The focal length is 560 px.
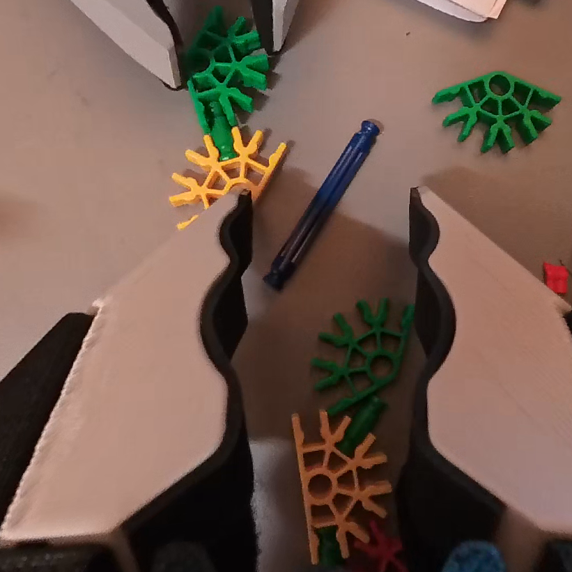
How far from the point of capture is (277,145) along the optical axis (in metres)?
0.163

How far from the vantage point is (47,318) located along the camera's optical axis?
161 mm

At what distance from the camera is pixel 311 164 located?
0.532 ft

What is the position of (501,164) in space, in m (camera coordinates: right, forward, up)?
(0.066, 0.161, 0.038)

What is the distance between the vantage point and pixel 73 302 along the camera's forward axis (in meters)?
0.161

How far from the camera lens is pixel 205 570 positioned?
2.39 inches

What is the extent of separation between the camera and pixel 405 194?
161 millimetres

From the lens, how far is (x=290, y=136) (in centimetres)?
16.3

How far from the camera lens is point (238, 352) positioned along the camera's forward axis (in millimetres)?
160

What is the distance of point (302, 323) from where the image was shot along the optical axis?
16.0cm
